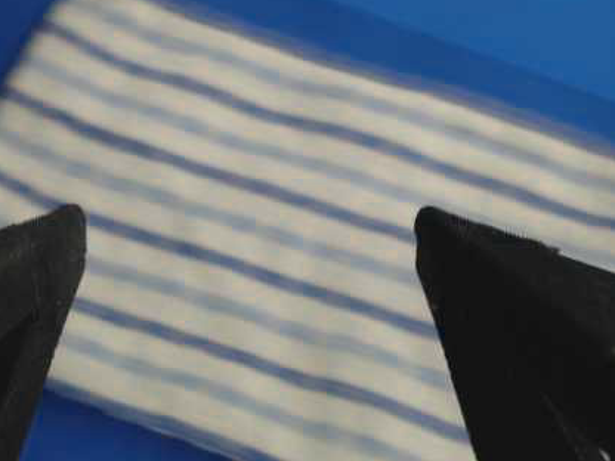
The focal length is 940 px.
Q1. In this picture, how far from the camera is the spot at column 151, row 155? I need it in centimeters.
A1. 29.3 centimeters

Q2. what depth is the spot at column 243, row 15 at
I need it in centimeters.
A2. 32.1 centimeters

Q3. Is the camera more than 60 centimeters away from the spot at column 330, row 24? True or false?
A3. False

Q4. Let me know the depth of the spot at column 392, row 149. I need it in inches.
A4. 12.1 inches

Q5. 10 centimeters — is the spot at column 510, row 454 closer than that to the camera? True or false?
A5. False

